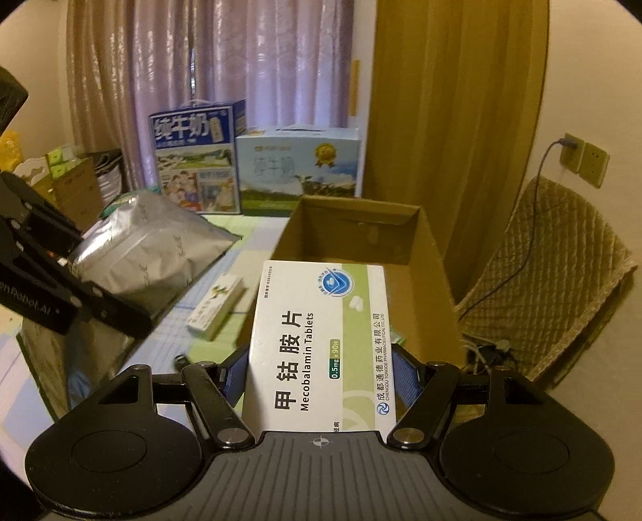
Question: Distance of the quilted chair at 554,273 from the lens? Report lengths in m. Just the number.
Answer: 0.533

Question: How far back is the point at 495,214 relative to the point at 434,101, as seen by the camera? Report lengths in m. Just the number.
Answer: 0.193

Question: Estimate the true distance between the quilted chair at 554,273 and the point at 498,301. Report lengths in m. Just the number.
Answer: 0.230

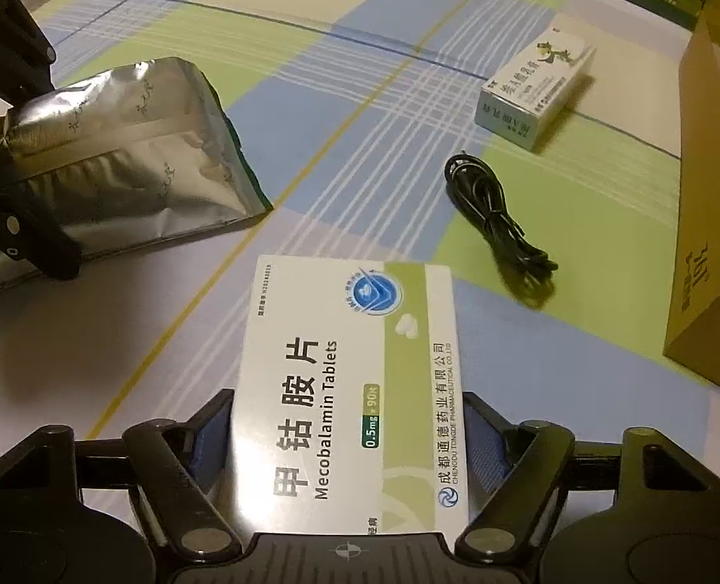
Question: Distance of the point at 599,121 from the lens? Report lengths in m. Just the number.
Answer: 0.284

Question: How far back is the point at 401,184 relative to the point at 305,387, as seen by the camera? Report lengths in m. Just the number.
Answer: 0.104

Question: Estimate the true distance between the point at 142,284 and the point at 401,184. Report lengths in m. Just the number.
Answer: 0.130

